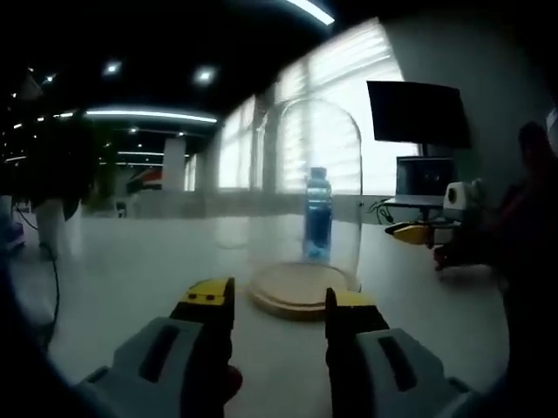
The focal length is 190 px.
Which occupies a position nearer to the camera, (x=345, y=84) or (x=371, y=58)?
(x=371, y=58)

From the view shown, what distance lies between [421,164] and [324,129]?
0.944 meters

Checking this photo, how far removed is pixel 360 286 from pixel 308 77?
8.202ft

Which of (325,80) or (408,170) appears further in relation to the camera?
(325,80)

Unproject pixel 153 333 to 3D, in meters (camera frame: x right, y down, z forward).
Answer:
(-0.046, 0.046, 0.040)

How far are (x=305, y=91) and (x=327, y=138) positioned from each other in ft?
7.470

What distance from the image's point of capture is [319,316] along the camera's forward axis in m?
0.184

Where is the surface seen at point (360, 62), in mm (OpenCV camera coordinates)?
(781, -1426, 1356)

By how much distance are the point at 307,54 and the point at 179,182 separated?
4.606 metres

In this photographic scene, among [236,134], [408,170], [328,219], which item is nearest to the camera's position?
[328,219]

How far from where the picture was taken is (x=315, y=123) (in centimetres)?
22.2

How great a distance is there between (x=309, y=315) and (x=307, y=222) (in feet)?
0.387

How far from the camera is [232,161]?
373.1 centimetres

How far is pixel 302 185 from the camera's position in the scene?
0.768ft

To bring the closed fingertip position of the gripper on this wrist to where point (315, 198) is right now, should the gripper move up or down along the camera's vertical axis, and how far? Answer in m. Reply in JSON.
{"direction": "up", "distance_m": 0.056}

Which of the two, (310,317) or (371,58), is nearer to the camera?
(310,317)

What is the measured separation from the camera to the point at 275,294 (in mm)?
222

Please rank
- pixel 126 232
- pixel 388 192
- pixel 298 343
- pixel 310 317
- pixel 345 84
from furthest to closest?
pixel 345 84 > pixel 388 192 > pixel 126 232 > pixel 310 317 > pixel 298 343

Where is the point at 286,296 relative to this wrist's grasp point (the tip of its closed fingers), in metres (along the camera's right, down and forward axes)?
(0.006, 0.072, 0.094)

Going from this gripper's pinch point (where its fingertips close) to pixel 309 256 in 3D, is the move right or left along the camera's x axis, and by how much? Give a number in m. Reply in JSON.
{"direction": "right", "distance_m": 0.038}

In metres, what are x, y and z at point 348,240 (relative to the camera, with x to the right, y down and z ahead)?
(0.088, 0.053, 0.237)

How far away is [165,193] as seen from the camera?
0.929m

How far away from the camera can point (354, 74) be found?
1.444 m

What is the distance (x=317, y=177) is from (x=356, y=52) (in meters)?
2.071

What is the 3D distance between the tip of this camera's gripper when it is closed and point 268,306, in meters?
0.112

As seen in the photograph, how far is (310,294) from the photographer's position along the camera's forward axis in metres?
0.222

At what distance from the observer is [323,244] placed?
9.30 inches
